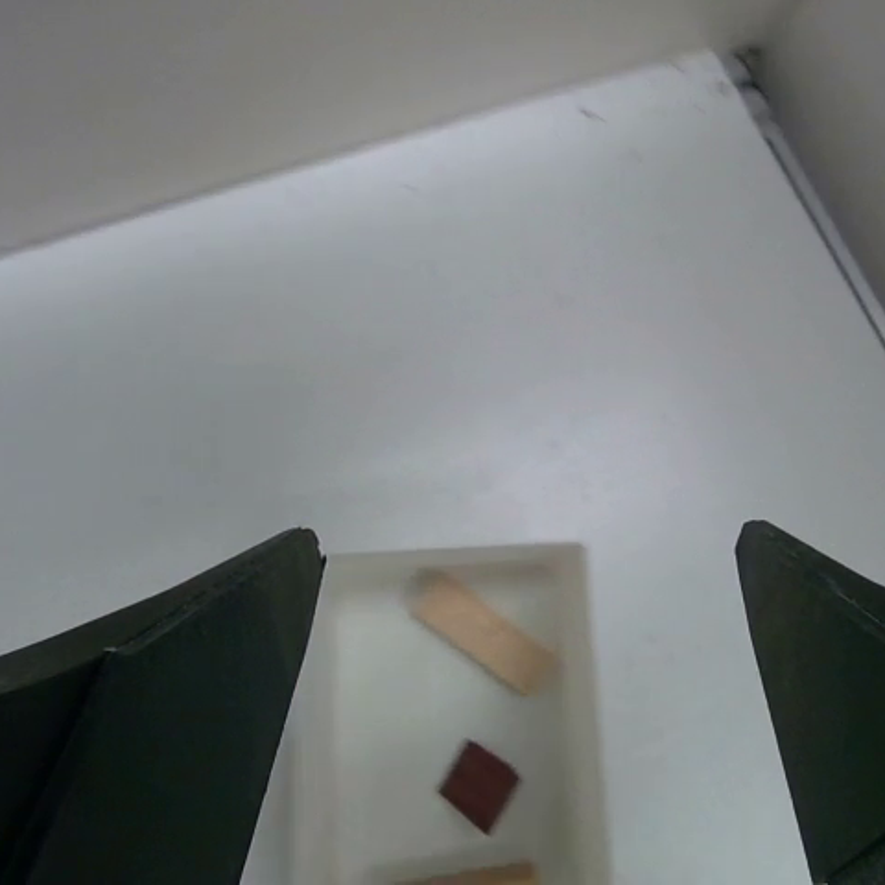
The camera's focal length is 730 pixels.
What's the actual width across the light tan block located at 448,607? Give it in cm. Number only.
Answer:
2.6
Planning a pinch grasp on the dark block located at 482,782: how wide is it? Give it in cm. Number only.
Answer:
3.3
distance the light tan block located at 448,607 and the dark block located at 482,782
Give it in cm. Number only.
Answer:
9.1
What does the light tan block located at 448,607 measure lengthwise? Give it in cm. Number only.
Answer:
8.2
Depth of the light tan block located at 448,607 from the viewer? Give it in cm. Number only.
Answer:
39.7
